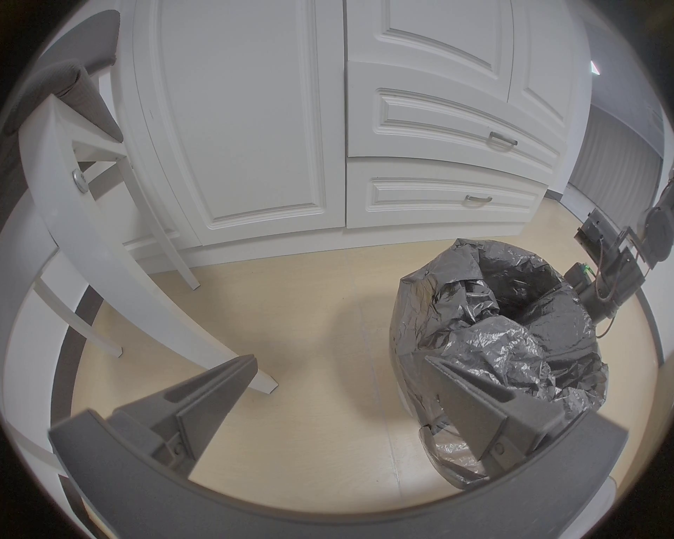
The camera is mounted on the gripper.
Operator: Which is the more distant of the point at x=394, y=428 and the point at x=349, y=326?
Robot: The point at x=349, y=326
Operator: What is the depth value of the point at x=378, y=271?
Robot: Approximately 48 cm
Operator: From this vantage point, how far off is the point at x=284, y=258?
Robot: Approximately 52 cm
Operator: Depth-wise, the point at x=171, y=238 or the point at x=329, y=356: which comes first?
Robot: The point at x=329, y=356
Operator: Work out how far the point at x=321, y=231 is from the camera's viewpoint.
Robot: Approximately 47 cm
